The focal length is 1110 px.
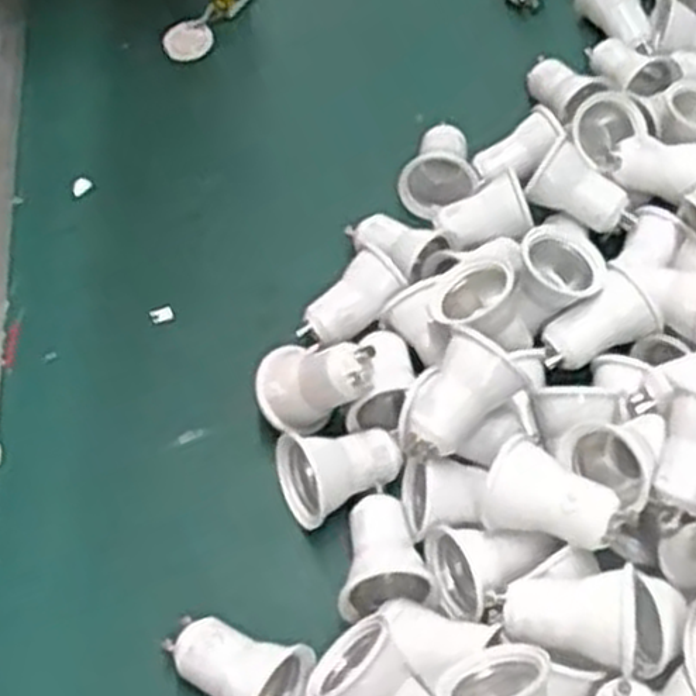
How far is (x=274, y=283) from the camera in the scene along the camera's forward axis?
1.570ft

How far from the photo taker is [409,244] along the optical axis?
1.477 ft

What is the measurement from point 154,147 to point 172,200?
35 mm

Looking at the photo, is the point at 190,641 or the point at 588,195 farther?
the point at 588,195

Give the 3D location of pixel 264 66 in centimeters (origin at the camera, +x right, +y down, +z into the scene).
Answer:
(-4.2, -14.2, 55.4)

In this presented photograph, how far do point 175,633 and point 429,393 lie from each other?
117 millimetres

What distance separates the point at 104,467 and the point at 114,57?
0.765ft

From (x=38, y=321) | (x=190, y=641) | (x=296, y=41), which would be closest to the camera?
(x=190, y=641)

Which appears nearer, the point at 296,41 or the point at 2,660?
the point at 2,660

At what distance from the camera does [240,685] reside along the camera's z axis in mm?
360

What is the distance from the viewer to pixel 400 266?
0.448 meters

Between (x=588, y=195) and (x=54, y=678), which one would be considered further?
(x=588, y=195)

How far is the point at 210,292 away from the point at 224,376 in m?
0.046

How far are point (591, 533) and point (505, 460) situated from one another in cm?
3.6

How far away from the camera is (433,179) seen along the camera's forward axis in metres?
0.485

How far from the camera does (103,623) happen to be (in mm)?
391

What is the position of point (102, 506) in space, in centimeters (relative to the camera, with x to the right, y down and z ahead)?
(-9.1, 5.8, 41.9)

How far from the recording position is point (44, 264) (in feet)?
1.587

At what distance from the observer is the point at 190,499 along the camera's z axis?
0.421 meters

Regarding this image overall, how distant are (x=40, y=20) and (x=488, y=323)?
0.326 meters

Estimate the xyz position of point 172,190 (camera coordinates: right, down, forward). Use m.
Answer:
(-0.080, -0.072, 0.504)

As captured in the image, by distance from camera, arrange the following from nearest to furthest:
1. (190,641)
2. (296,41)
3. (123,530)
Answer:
(190,641)
(123,530)
(296,41)

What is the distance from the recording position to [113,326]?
462 mm
